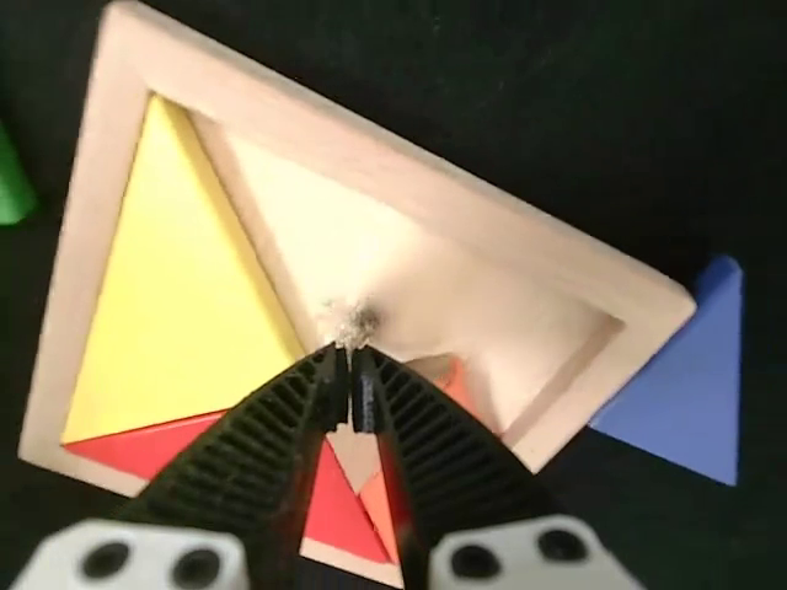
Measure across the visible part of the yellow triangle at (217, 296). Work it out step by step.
Real size: about 3.9 cm
Edges: (107, 268), (284, 314)
Size in pixels = sqrt((284 - 107)^2 + (314 - 268)^2) = 183 px
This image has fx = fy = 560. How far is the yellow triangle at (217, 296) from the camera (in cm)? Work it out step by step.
Distance from the camera = focal length * real size / size in pixels = 560 * 3.9 / 183 = 11.9 cm
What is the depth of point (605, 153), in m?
0.11
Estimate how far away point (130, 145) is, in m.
0.11
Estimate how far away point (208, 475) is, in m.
0.09
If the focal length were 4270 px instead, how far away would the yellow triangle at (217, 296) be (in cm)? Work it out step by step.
Distance from the camera = focal length * real size / size in pixels = 4270 * 3.9 / 183 = 91.0 cm
